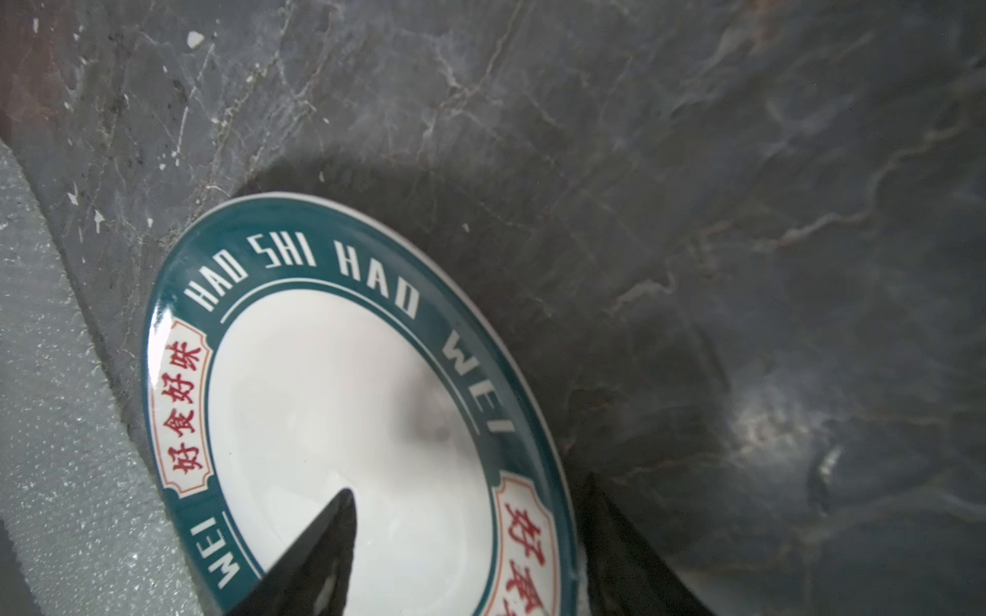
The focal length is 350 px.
- gripper tip distance to the round dinner plate near (x=330, y=370): 0.065 metres
- fingertip distance (the bubble wrap near (x=94, y=537)): 0.331 metres
